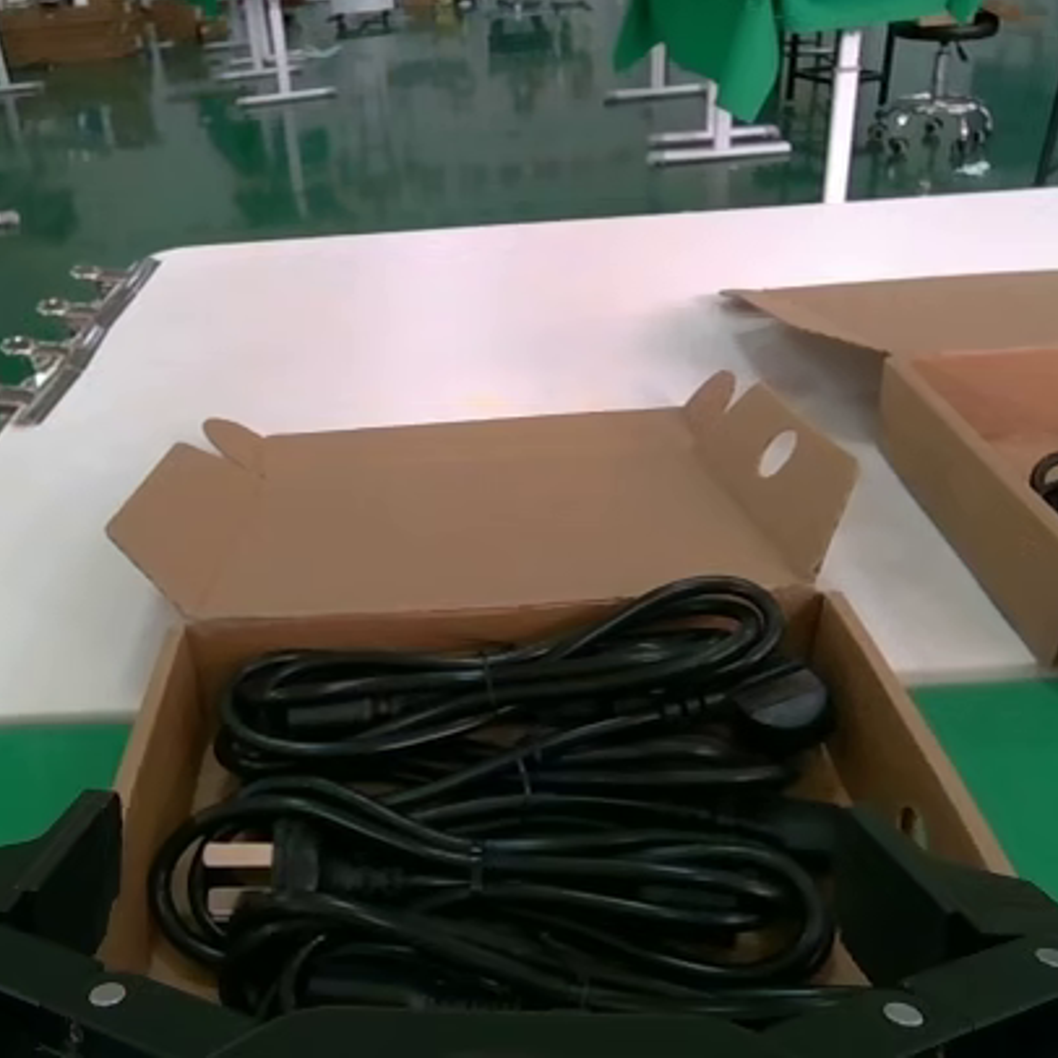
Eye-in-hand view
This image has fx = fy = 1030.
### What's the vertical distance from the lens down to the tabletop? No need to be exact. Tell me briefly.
It's 28 centimetres up.

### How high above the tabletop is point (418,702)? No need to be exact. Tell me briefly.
Its height is 3 centimetres.

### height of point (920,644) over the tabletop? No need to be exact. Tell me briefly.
Its height is 0 centimetres.

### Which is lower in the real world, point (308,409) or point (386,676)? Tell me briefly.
Point (308,409) is lower.

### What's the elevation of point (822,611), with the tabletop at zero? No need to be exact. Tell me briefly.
It's 4 centimetres up.

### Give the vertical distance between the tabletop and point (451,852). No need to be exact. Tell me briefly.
Its height is 3 centimetres.

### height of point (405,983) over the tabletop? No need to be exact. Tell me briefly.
Its height is 3 centimetres.

